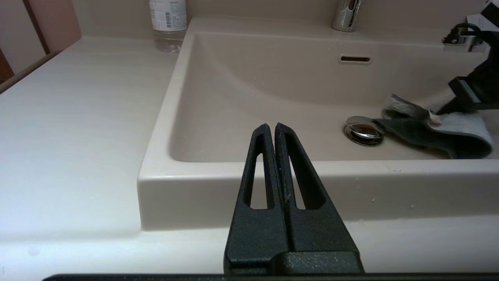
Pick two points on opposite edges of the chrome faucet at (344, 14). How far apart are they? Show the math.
True size ≈ 4.4 cm
Opposite edges: (336, 12), (357, 17)
Size in the image = √((357 - 336)² + (17 - 12)²) = 22 px
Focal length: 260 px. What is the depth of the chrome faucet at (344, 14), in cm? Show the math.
Depth = focal length × true size / size in the image = 260 × 4.4 / 22 = 52.0 cm
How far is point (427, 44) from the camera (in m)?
0.492
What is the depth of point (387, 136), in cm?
44.7
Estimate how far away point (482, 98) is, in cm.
36.9
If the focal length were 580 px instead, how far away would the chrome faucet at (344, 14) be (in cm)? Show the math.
Depth = focal length × true size / size in the image = 580 × 4.4 / 22 = 116.0 cm
